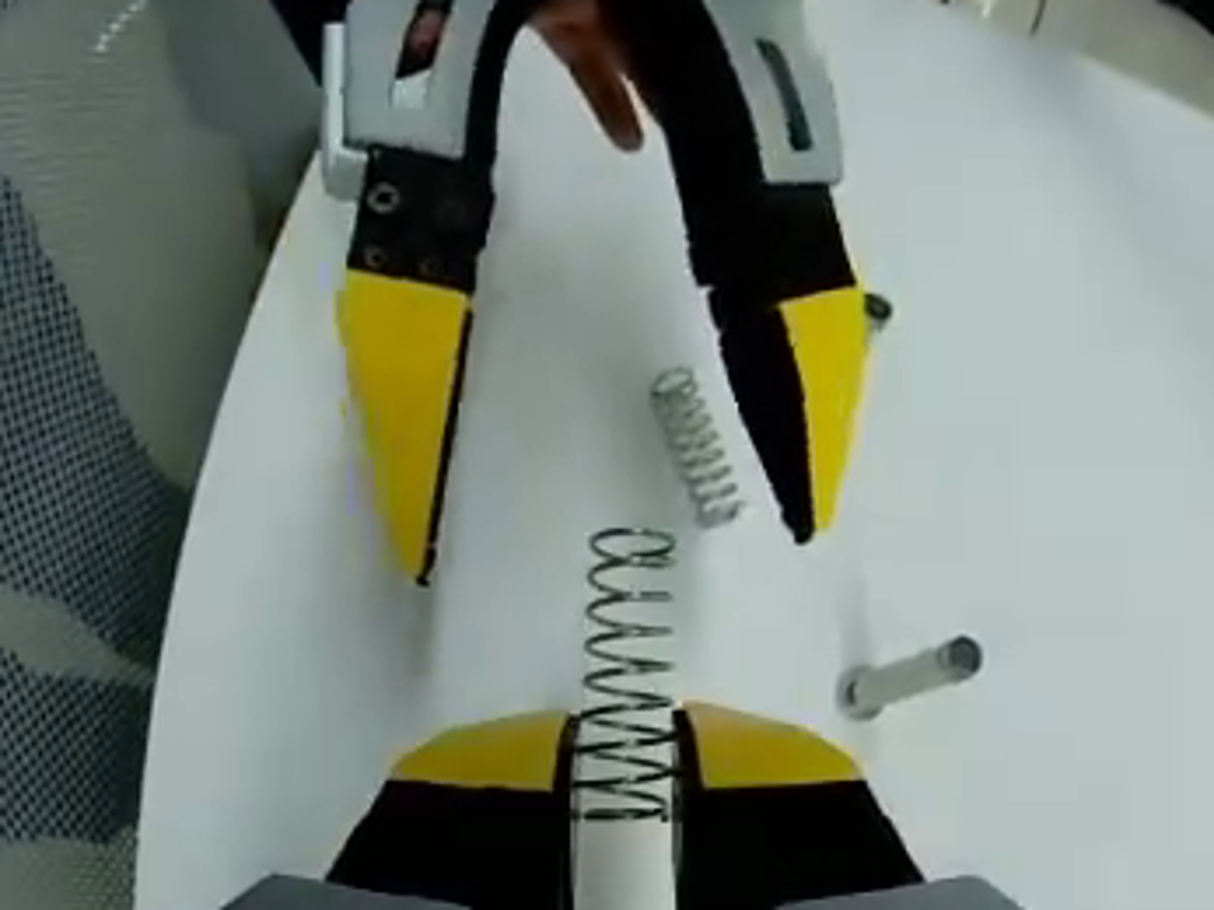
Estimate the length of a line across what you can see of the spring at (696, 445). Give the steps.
True size ≈ 5.4 cm
Endpoints: (668, 369), (725, 523)
Size in the image = sqrt((725 - 668)^2 + (523 - 369)^2) = 164 px
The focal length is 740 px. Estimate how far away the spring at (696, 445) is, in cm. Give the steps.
Distance from the camera = focal length * true size / size in the image = 740 * 5.4 / 164 = 24.4 cm
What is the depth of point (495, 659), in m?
0.195
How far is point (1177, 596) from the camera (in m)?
0.234
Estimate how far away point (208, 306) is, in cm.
24.6
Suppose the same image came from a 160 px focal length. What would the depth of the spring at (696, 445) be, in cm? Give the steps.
Distance from the camera = focal length * true size / size in the image = 160 * 5.4 / 164 = 5.3 cm
